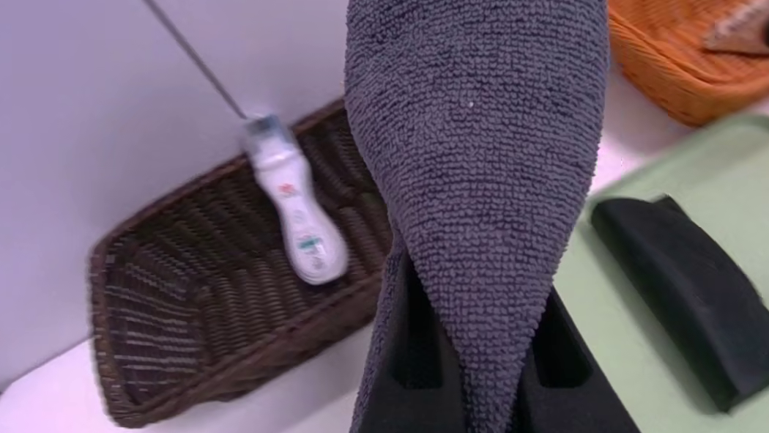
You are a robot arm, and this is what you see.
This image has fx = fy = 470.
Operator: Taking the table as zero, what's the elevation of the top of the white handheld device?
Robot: 13.9 centimeters
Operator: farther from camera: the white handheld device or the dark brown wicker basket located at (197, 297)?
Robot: the dark brown wicker basket
